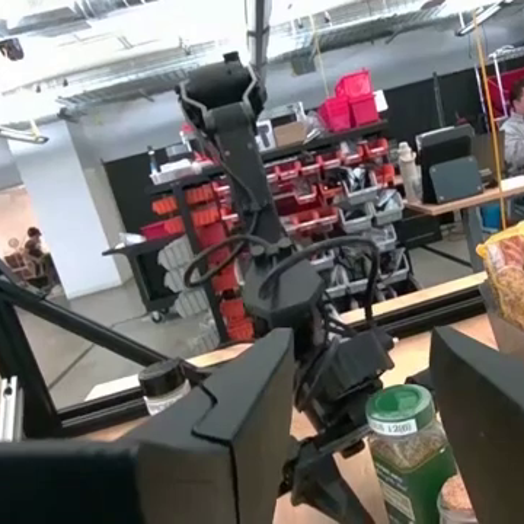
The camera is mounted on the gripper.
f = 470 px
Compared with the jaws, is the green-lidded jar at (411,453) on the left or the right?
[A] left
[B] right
B
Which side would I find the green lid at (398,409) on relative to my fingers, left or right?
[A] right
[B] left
A
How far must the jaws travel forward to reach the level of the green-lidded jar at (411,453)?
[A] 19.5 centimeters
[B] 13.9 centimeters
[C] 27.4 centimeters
B
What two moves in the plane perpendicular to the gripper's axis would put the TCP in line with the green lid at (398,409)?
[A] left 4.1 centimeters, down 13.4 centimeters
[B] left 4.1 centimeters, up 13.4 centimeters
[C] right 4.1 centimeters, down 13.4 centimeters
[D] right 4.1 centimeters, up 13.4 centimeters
C
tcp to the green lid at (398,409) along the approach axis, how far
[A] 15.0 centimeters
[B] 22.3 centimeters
A
